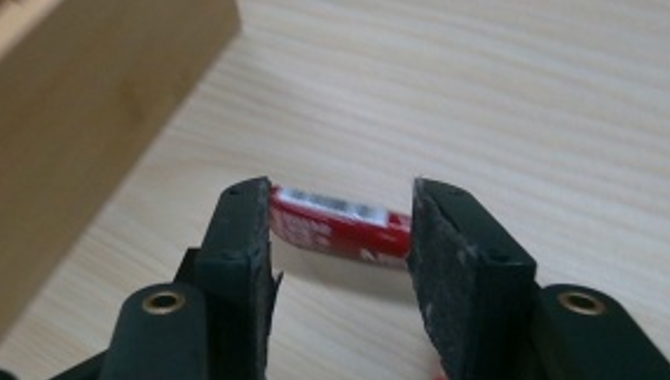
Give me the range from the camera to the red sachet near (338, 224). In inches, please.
6.1 inches.
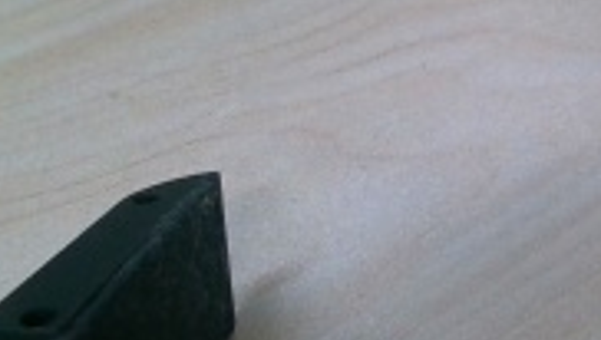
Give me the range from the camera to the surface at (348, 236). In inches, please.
4.3 inches.
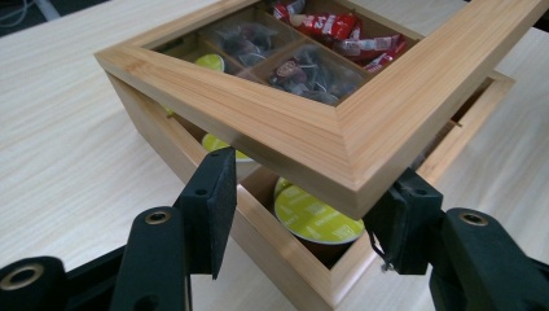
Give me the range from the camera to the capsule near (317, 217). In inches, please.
6.0 inches.
